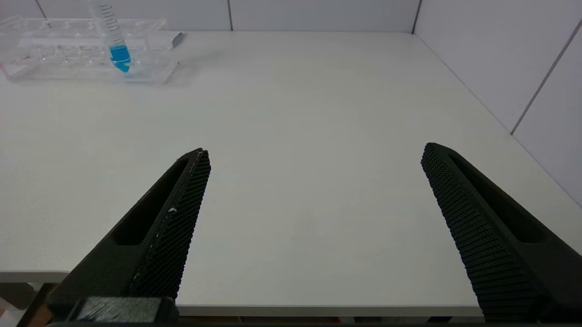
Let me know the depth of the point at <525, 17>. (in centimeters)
36.1 cm.

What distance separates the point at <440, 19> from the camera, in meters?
0.577 m.

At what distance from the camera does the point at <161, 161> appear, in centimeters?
35.0 cm.

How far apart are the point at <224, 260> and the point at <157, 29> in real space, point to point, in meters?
0.458 m.

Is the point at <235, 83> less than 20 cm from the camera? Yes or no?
No.

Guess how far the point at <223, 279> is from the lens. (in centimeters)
24.4 cm.

